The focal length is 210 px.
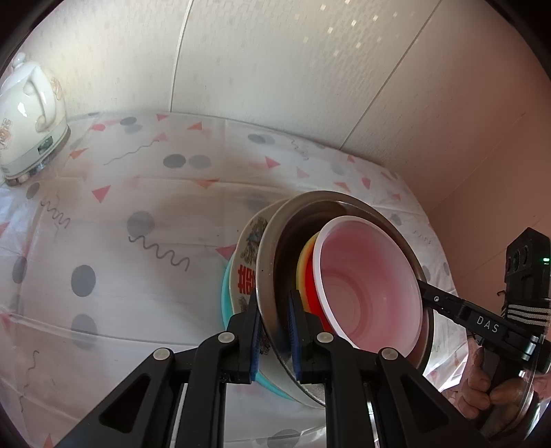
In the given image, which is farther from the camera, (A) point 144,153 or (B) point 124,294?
(A) point 144,153

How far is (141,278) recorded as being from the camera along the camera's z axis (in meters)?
0.160

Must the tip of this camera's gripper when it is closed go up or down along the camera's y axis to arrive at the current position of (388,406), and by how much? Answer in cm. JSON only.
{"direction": "down", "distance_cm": 1.8}

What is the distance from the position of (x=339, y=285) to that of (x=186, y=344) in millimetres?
140

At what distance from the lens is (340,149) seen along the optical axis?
0.468 m

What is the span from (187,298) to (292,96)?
14.79 inches

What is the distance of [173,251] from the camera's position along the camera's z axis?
184 mm

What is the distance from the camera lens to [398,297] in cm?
15.9

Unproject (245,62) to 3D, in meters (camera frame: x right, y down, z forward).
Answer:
(-0.046, -0.294, 0.255)

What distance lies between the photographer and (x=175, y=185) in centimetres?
22.1

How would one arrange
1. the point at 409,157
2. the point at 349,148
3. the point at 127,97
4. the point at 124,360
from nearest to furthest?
the point at 124,360 → the point at 127,97 → the point at 349,148 → the point at 409,157

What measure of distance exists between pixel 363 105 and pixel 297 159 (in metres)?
0.223

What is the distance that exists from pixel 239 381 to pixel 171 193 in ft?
0.685

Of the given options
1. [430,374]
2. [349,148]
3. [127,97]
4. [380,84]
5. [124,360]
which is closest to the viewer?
[124,360]

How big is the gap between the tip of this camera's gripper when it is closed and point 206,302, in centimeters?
7.4

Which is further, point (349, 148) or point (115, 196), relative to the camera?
point (349, 148)

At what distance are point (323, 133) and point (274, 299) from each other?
42.9cm

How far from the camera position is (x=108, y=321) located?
0.423ft

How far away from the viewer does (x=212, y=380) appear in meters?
0.054

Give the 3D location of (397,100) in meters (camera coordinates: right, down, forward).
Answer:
(0.283, -0.320, 0.343)

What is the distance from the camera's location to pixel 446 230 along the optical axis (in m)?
0.781

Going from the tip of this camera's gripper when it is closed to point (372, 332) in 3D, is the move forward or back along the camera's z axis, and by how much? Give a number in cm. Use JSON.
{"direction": "forward", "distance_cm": 2.5}

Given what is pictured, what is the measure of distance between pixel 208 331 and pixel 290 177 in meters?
0.232

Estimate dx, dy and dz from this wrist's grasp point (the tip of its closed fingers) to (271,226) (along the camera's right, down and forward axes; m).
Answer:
(-0.001, -0.044, 0.001)

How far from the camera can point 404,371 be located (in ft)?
0.173

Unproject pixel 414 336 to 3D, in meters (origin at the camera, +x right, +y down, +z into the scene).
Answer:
(0.112, 0.076, 0.129)
